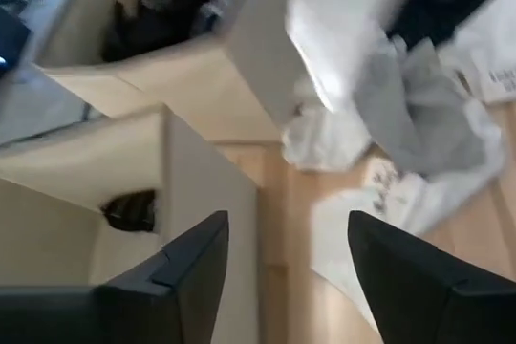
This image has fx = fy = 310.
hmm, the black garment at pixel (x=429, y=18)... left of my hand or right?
The black garment at pixel (x=429, y=18) is positioned to the gripper's right.
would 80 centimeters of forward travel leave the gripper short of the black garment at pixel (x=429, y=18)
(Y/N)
N
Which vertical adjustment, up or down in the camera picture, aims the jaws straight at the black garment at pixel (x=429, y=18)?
The gripper, to aim squarely at the black garment at pixel (x=429, y=18), must move in the image up.
